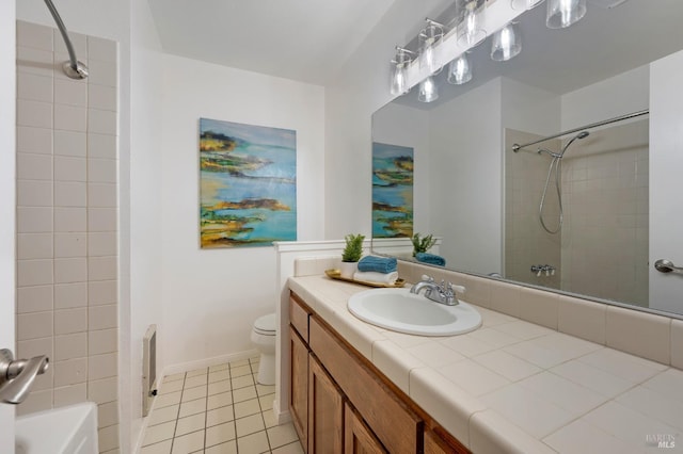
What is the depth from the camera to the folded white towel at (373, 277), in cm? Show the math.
Edges: (352, 277), (398, 278)
Physical size across the line of sight: about 22.2 cm
Size in the image = sqrt((398 - 352)^2 + (278 - 277)^2) = 46 px
Focal length: about 280 px
Distance from the camera = focal length * physical size / size in the image = 280 * 22.2 / 46 = 135.1 cm
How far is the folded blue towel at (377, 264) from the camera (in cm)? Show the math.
Edges: (358, 262), (397, 265)
Physical size across the line of sight: about 19.6 cm
Size in the image = sqrt((397 - 358)^2 + (265 - 262)^2) = 39 px
Distance from the camera = focal length * physical size / size in the image = 280 * 19.6 / 39 = 140.7 cm
